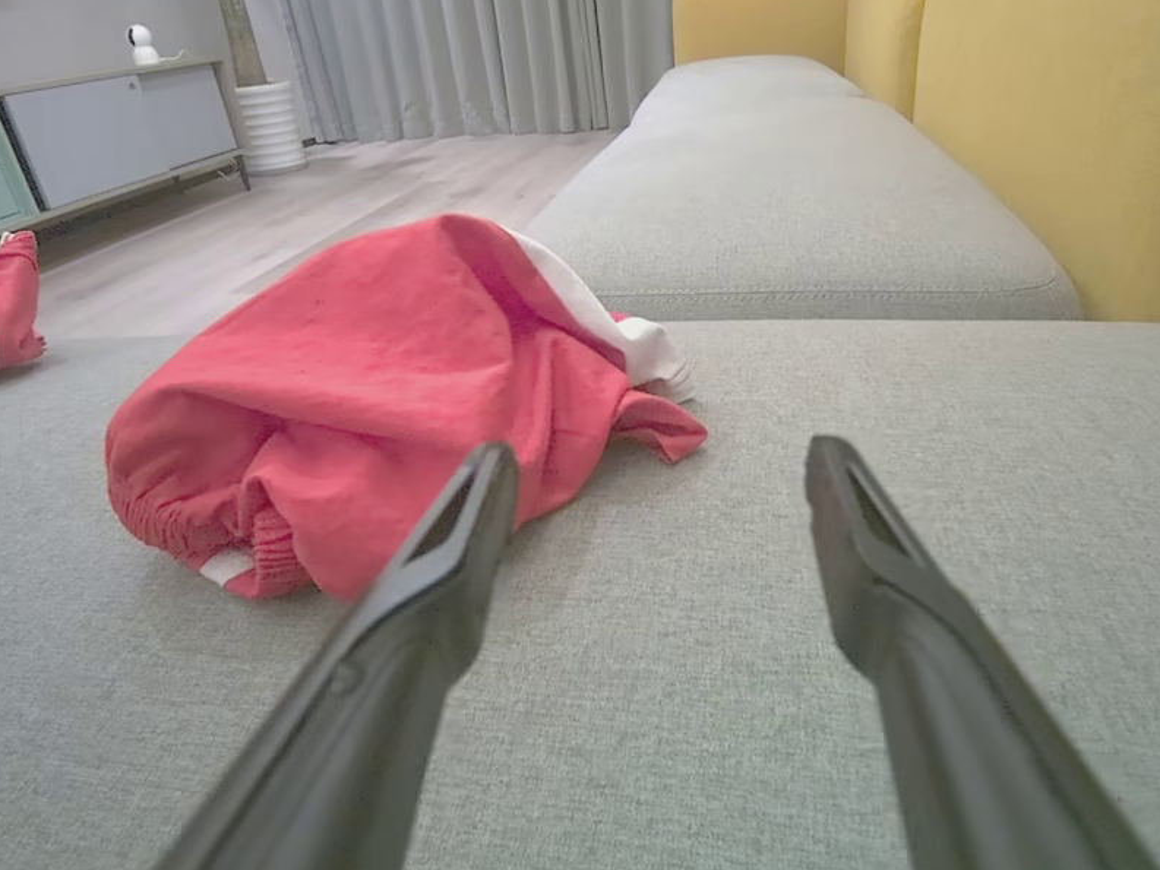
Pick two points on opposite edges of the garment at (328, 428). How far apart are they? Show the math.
Physical span ≈ 18.8 cm
Endpoints: (121, 517), (603, 311)
Apparent span = √((603 - 121)² + (517 - 311)²) = 524 px
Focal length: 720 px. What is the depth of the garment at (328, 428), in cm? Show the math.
Distance = focal length × physical span / apparent span = 720 × 18.8 / 524 = 25.8 cm
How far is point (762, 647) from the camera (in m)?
0.217
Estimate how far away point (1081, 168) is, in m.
0.679
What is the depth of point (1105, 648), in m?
0.210
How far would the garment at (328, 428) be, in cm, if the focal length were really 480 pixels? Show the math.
Distance = focal length × physical span / apparent span = 480 × 18.8 / 524 = 17.2 cm
